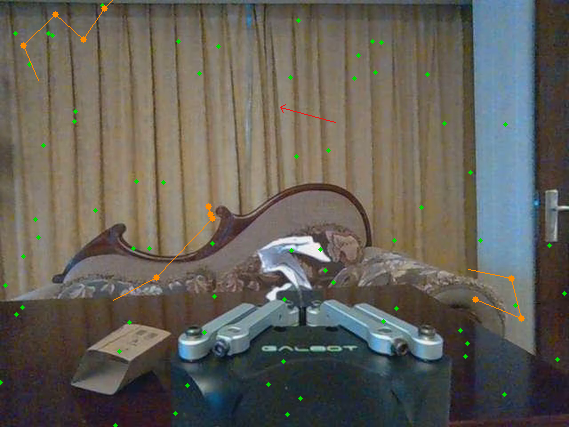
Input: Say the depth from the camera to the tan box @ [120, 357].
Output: 1.1 ft
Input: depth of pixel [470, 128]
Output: 8.3 ft
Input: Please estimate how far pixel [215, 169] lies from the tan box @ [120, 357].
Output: 7.0 ft
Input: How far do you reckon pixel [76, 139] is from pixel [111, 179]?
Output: 1.1 ft
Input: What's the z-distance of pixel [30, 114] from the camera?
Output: 7.5 ft
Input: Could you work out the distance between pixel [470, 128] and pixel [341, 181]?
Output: 3.4 ft
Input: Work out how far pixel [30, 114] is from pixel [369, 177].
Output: 7.7 ft
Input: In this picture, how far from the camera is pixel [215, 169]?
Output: 7.8 ft
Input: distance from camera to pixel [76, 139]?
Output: 7.6 ft
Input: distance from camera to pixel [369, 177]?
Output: 8.1 ft
